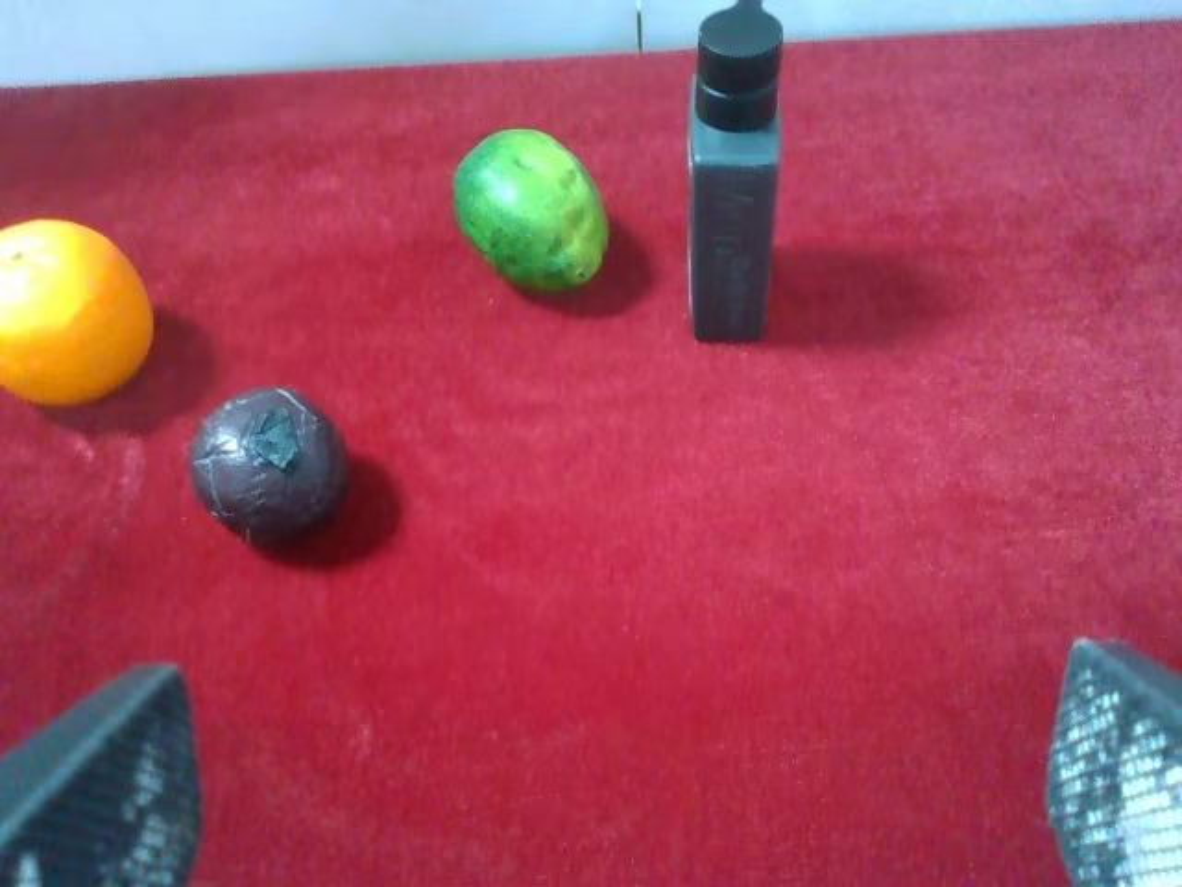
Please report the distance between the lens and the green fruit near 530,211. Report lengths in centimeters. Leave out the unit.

49.5

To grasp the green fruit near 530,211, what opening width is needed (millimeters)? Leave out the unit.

80

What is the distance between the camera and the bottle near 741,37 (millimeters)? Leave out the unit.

419

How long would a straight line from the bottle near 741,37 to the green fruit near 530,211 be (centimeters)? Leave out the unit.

12.2

